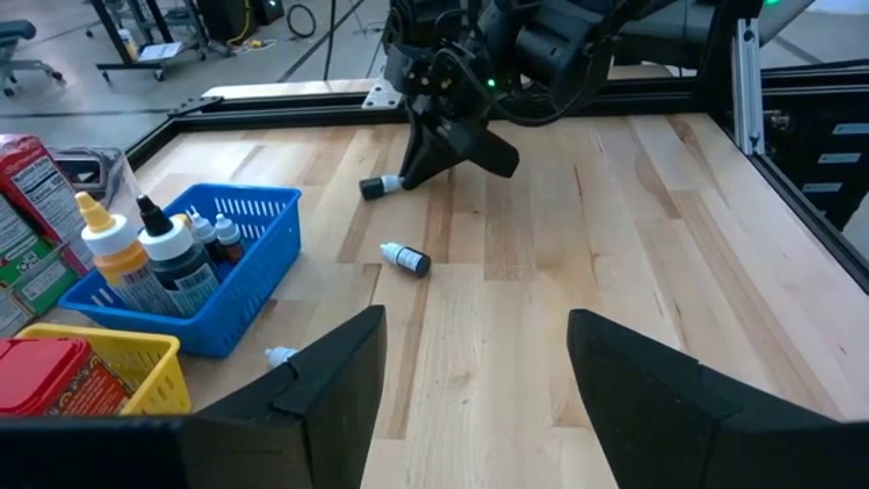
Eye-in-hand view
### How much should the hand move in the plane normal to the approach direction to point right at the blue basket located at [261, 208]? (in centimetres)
The in-plane displacement from the gripper axis to the blue basket located at [261, 208] amounts to 16.9 centimetres left and 4.4 centimetres down.

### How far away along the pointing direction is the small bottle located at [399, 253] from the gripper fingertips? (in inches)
9.7 inches or so.

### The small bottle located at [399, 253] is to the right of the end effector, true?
no

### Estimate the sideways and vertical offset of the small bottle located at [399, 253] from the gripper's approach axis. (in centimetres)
Move the gripper 4.3 centimetres left and 7.3 centimetres down.

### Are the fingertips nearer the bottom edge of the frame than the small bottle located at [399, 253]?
Yes.

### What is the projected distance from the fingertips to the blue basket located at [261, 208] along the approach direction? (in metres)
Approx. 0.283 metres.

